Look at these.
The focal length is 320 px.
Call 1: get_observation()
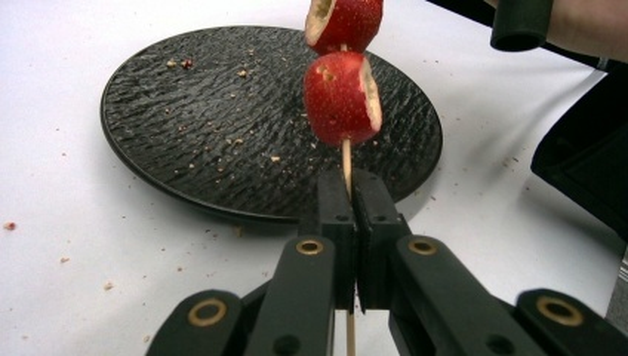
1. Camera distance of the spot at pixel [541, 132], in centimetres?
26.9 centimetres
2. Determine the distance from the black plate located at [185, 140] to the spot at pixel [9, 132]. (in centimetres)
10.0 centimetres
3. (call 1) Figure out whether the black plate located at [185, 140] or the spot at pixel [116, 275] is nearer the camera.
the spot at pixel [116, 275]
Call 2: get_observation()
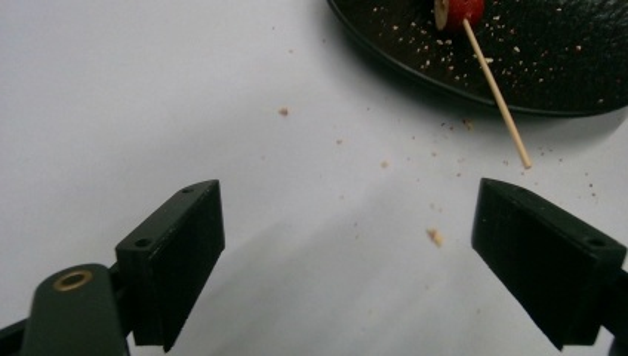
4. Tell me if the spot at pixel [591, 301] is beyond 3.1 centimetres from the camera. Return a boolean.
true
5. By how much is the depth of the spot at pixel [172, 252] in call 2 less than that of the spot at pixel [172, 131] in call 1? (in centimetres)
11.0 centimetres
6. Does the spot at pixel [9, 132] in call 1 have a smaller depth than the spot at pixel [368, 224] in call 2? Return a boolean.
false
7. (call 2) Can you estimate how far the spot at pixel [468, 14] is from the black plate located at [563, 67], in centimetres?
6.5 centimetres
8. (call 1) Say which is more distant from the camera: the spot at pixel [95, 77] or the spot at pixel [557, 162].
the spot at pixel [95, 77]
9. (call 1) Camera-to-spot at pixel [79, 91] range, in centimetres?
21.3 centimetres
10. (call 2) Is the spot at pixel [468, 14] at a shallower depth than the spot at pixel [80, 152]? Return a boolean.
false
